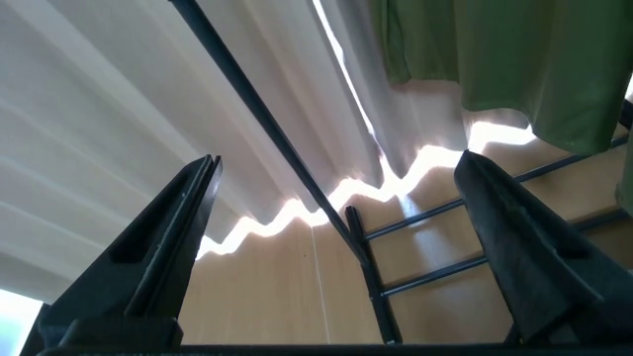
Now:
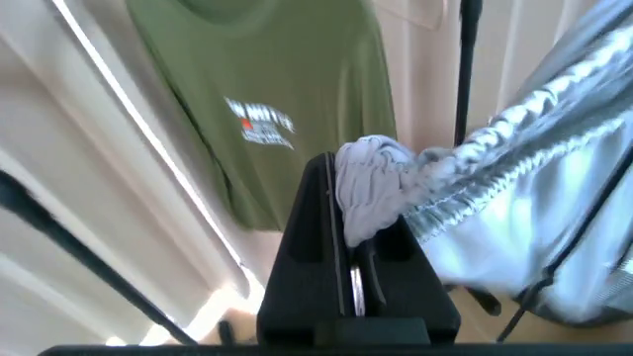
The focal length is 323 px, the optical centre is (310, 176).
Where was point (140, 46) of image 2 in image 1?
out of view
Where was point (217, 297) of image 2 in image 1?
[343, 183]
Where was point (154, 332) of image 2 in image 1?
[281, 213]
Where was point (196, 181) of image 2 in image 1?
[335, 16]
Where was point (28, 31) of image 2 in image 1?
out of view
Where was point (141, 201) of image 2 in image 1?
[271, 50]
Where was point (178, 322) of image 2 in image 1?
[304, 205]
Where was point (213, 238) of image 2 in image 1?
[348, 105]
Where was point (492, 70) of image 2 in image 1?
out of view
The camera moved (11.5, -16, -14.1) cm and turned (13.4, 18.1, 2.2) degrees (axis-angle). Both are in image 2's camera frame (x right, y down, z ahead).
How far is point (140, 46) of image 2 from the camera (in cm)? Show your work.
Match in image 1: out of view, so can't triangulate
Depth by eye: about 56.6 cm
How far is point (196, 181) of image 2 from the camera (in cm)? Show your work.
Match in image 1: (335, 16)
Lens distortion: small
With the camera's turn undone = (335, 16) rotated by (-13.4, -18.1, -2.2) degrees = (229, 100)
Disparity in y = 100 - 181 = -81 px
Pixels from centre = 100 - 176 = -76 px
Depth = (focal length * move down - pixels from centre * move ahead) / disparity = (323 * (-16) - (-76) * (-14.1)) / (-81) = (-5168 - 1071.6) / (-81) = -6239.6 / (-81) = 77.0 cm
